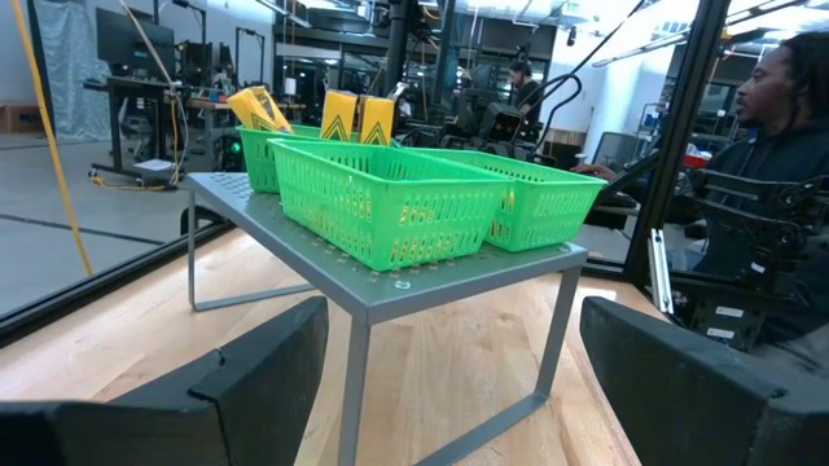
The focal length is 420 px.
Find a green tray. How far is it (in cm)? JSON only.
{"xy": [398, 205], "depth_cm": 22.4}
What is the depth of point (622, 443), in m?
0.356
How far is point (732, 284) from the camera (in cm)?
75.5
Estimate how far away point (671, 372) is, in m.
0.074
